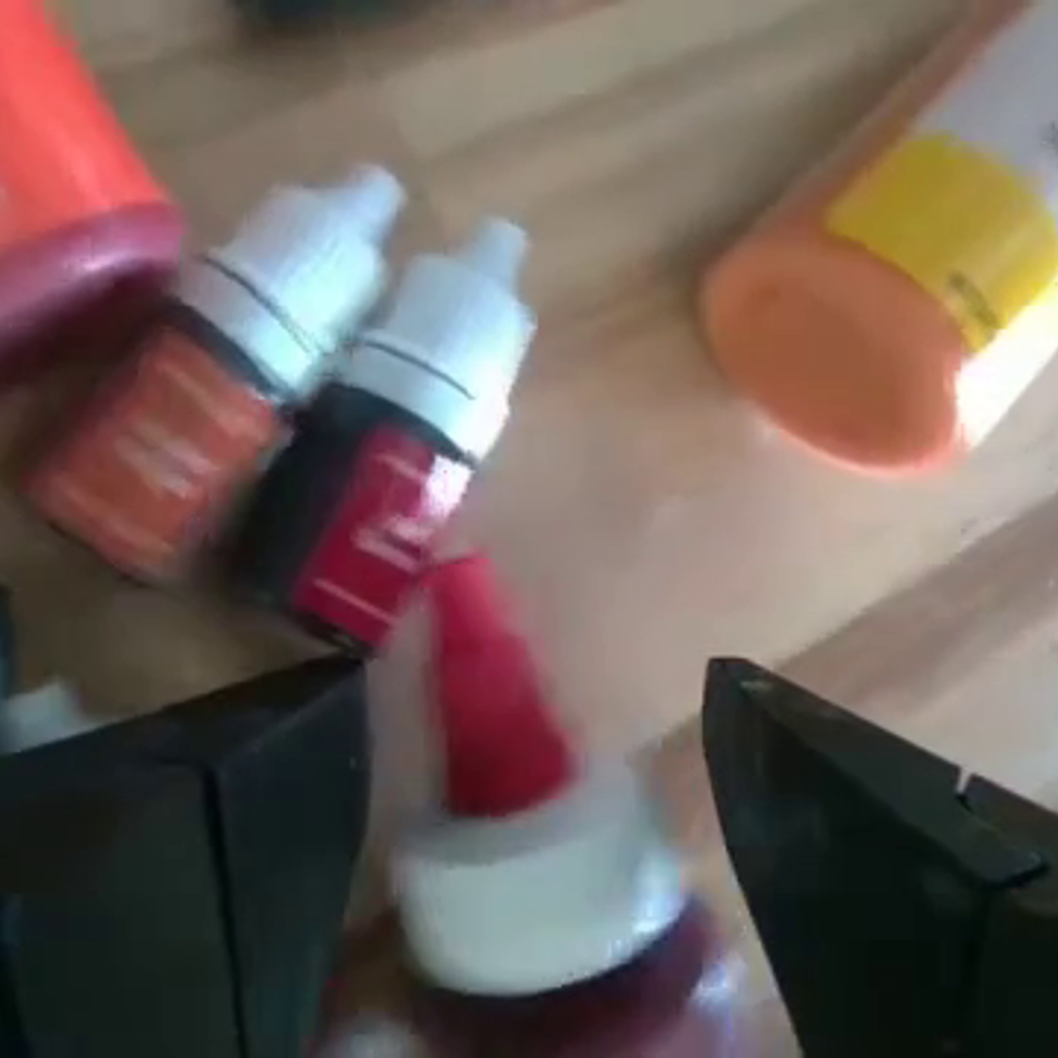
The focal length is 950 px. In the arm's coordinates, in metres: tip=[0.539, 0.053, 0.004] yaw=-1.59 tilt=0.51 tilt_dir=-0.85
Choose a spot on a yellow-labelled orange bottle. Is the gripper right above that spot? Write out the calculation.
Yellow-labelled orange bottle: pixel (1003, 204)
Spot straight below the gripper: (534, 684)
Gap right in the picture ~ 0.033 m
Gap up in the picture ~ 0.051 m
Picture right, in the arm's axes = (cos(yaw), sin(yaw)) = (cos(-1.59), sin(-1.59)) = (-0.019, -1.000)
Picture up, in the arm's axes = (-sin(yaw), cos(yaw)) = (1.000, -0.019)
Move = gap right * picture right + gap up * picture up = 0.033 * (-0.019, -1.000) + 0.051 * (1.000, -0.019) = (0.050, -0.034) m
Target = tip + move = (0.539, 0.053) + (0.050, -0.034) = (0.589, 0.019) m
Length of the move = sqrt(0.050**2 + (-0.034)**2) = 0.060 m
Lined up (within 0.02 m)? 0.060 >= 0.02, so no
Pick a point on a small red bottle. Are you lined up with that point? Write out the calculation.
Small red bottle: pixel (504, 809)
Spot straight below the gripper: (534, 684)
Gap right in the picture ~ -0.012 m
Gap up in the picture ~ -0.008 m
Picture right, in the arm's axes = (cos(yaw), sin(yaw)) = (cos(-1.59), sin(-1.59)) = (-0.019, -1.000)
Picture up, in the arm's axes = (-sin(yaw), cos(yaw)) = (1.000, -0.019)
Move = gap right * picture right + gap up * picture up = -0.012 * (-0.019, -1.000) + (-0.008) * (1.000, -0.019) = (-0.008, 0.012) m
Target = tip + move = (0.539, 0.053) + (-0.008, 0.012) = (0.531, 0.065) m
Length of the move = sqrt((-0.008)**2 + 0.012**2) = 0.014 m
Lined up (within 0.02 m)? 0.014 < 0.02, so yes
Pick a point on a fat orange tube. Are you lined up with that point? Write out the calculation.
Fat orange tube: pixel (871, 324)
Spot straight below the gripper: (534, 684)
Gap right in the picture ~ 0.025 m
Gap up in the picture ~ 0.039 m
Picture right, in the arm's axes = (cos(yaw), sin(yaw)) = (cos(-1.59), sin(-1.59)) = (-0.019, -1.000)
Picture up, in the arm's axes = (-sin(yaw), cos(yaw)) = (1.000, -0.019)
Move = gap right * picture right + gap up * picture up = 0.025 * (-0.019, -1.000) + 0.039 * (1.000, -0.019) = (0.039, -0.026) m
Target = tip + move = (0.539, 0.053) + (0.039, -0.026) = (0.578, 0.027) m
Length of the move = sqrt(0.039**2 + (-0.026)**2) = 0.047 m
Lined up (within 0.02 m)? 0.047 >= 0.02, so no
